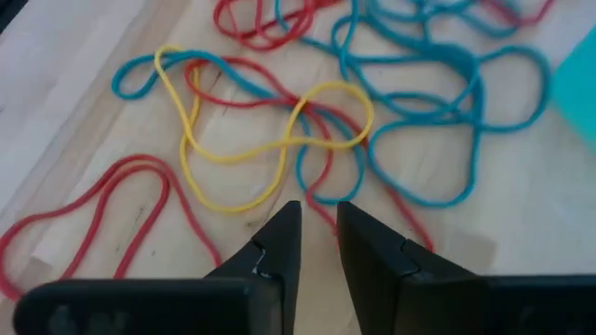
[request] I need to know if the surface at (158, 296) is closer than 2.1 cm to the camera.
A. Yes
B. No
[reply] B
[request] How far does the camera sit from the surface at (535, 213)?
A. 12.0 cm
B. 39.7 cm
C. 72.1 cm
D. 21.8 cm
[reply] A
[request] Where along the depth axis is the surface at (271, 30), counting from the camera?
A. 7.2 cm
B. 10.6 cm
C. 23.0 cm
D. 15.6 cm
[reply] D
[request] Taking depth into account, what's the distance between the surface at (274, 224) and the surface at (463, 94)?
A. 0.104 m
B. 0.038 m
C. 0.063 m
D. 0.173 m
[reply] A
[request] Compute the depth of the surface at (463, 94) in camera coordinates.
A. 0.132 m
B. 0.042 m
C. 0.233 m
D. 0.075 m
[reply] A
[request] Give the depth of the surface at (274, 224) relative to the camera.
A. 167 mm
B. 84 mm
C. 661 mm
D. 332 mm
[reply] B
